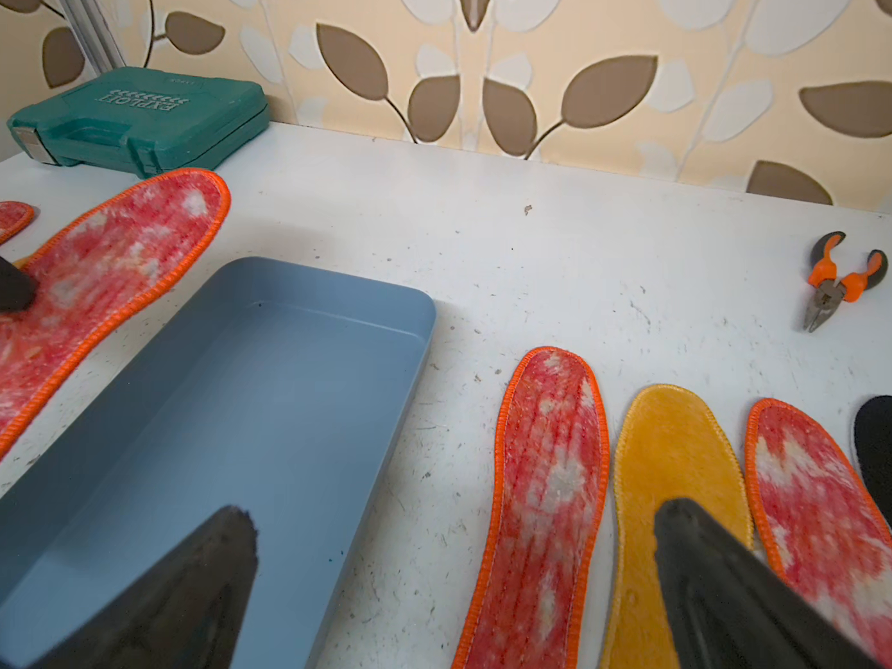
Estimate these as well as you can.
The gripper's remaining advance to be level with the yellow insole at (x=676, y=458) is 14.4cm.
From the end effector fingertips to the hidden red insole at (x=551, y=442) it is 21.2cm.
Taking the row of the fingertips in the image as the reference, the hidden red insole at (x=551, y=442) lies above it.
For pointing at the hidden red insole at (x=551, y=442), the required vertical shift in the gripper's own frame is down.
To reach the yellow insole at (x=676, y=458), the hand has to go right.
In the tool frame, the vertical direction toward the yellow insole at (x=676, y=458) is down.
